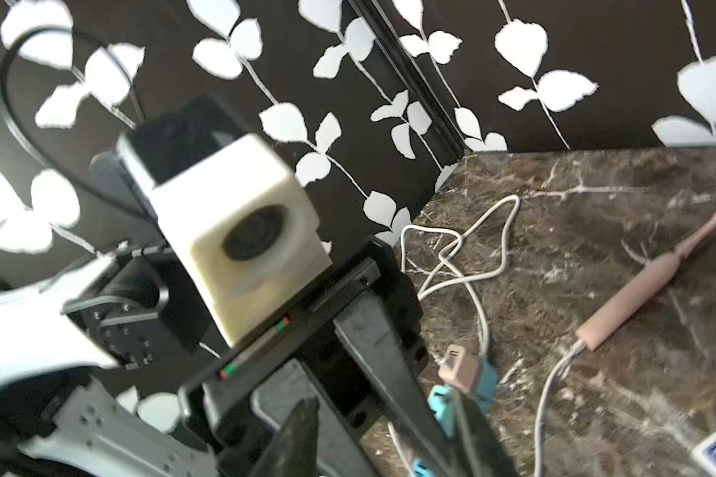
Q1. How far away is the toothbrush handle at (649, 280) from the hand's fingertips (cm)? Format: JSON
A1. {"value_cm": 43}

